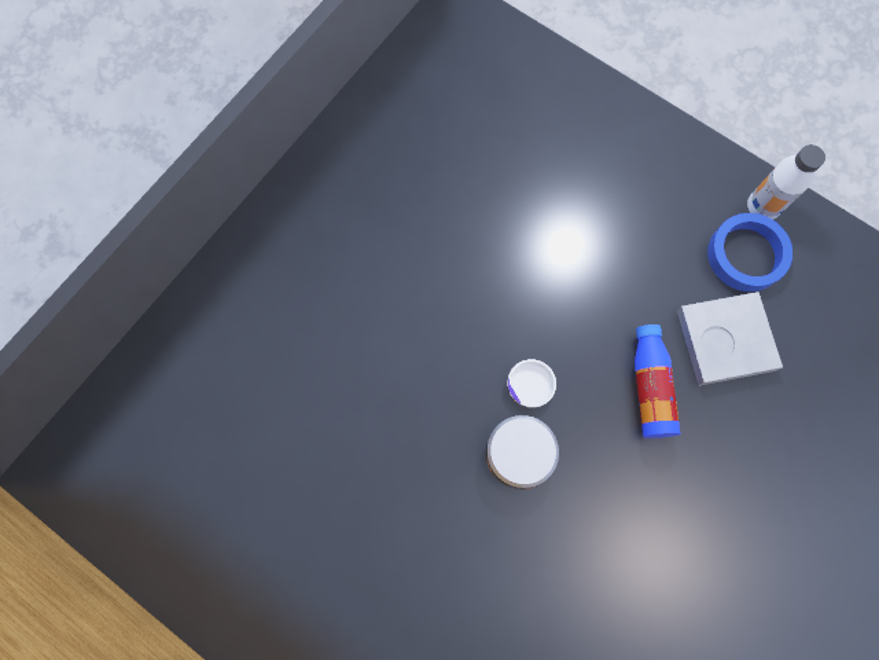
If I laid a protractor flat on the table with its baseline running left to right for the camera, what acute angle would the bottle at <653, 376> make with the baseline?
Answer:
Roughly 87 deg
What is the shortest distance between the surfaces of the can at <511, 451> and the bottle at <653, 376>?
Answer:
Roughly 0.106 m
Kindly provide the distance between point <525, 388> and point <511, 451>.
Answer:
Roughly 0.090 m
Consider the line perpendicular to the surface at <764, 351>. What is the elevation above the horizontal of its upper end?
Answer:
Roughly 90 deg
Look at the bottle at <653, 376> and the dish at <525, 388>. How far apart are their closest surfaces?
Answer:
Roughly 0.099 m
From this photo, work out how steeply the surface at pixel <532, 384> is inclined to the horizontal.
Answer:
Roughly 0 deg
